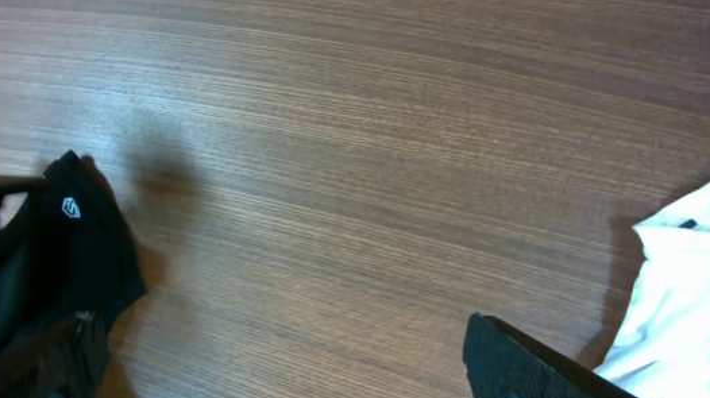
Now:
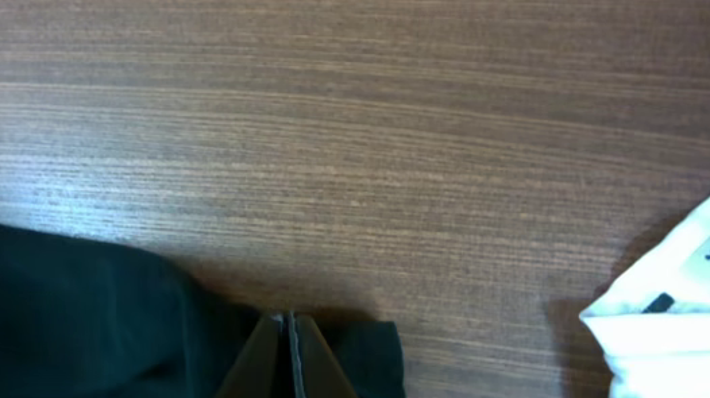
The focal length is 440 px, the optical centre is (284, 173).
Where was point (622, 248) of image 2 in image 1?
[672, 191]
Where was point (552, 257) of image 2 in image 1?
[623, 190]
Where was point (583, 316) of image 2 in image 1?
[635, 226]
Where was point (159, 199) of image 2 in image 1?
[362, 122]
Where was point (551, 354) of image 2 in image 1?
[608, 246]
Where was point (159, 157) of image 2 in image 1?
[363, 95]
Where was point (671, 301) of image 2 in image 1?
[695, 224]
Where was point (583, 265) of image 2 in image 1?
[643, 198]
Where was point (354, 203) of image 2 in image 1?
[495, 141]
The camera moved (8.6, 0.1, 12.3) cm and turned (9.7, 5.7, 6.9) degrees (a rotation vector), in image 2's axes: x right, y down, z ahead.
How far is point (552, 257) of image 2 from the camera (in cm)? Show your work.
In image 1: (623, 190)
Lens distortion: small
Corrected for the turn = (623, 190) rotated by (-9.7, -5.7, -6.9) degrees = (566, 225)
Shift in y = 225 - 257 = -32 px
Pixels from centre = 225 - 173 = 52 px
Depth = (focal length · move down - pixels from centre · move ahead) / shift = (440 · 0.1 - 52 · 12.3) / (-32) = (44 - 639.6) / (-32) = -595.6 / (-32) = 18.6 cm
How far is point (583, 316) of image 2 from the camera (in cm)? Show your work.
In image 1: (635, 226)
Lens distortion: small
Corrected for the turn = (635, 226) rotated by (-9.7, -5.7, -6.9) degrees = (584, 258)
Shift in y = 258 - 316 = -58 px
Pixels from centre = 258 - 173 = 85 px
Depth = (focal length · move down - pixels from centre · move ahead) / shift = (440 · 0.1 - 85 · 12.3) / (-58) = (44 - 1045.5) / (-58) = -1001.5 / (-58) = 17.3 cm
